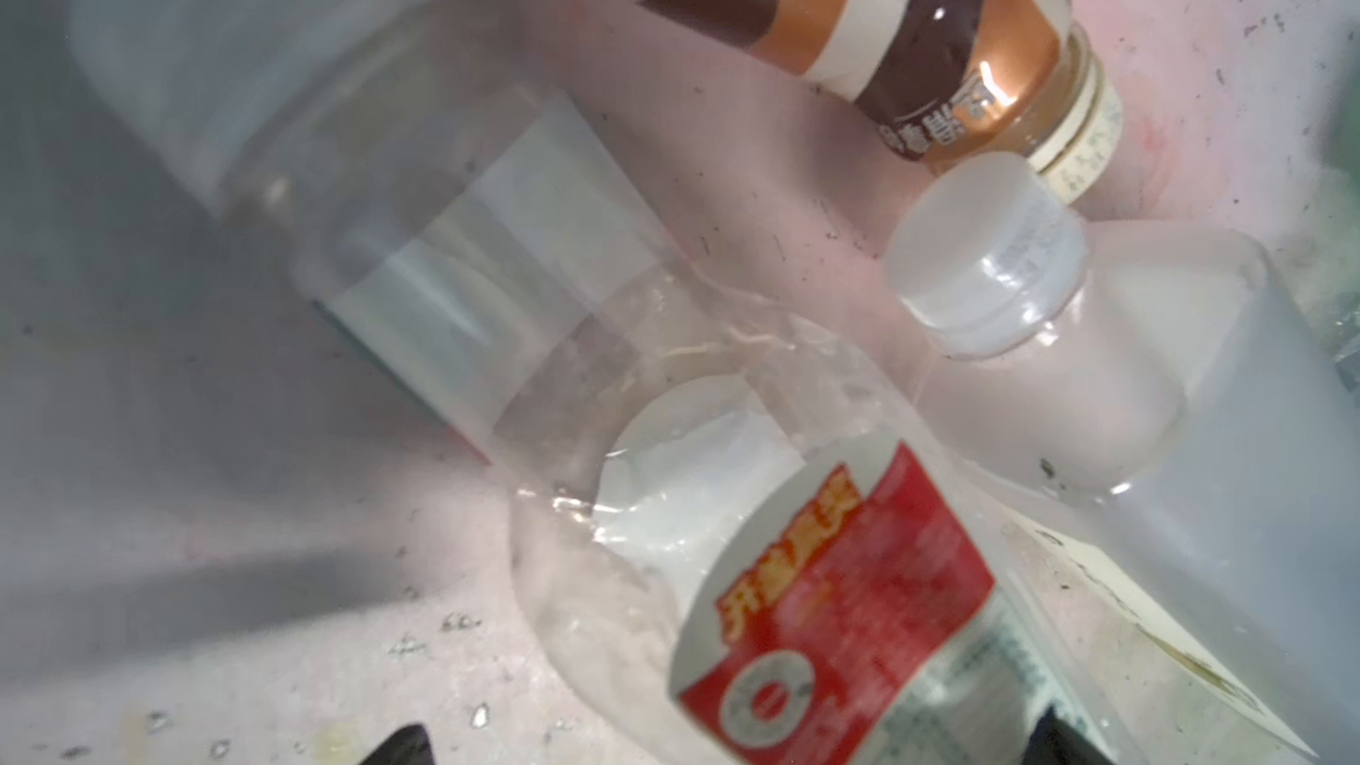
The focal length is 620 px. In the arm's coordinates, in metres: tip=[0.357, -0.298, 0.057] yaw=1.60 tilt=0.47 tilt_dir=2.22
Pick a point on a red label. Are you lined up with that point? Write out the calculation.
Red label: at (893, 582)
Where the gripper would land: (638, 598)
Offset right in the picture ≈ 0.016 m
Offset up in the picture ≈ 0.031 m
Picture right, in the arm's axes = (cos(yaw), sin(yaw)) = (cos(1.60), sin(1.60)) = (-0.029, 1.000)
Picture up, in the arm's axes = (-sin(yaw), cos(yaw)) = (-1.000, -0.029)
Move = offset right × picture right + offset up × picture up = 0.016 × (-0.029, 1.000) + 0.031 × (-1.000, -0.029) = (-0.031, 0.015) m
Target = tip + move = (0.357, -0.298) + (-0.031, 0.015) = (0.326, -0.283) m
Length of the move = √((-0.031)² + 0.015²) = 0.034 m
Lined up (within 0.02 m)? 0.034 ≥ 0.02, so no
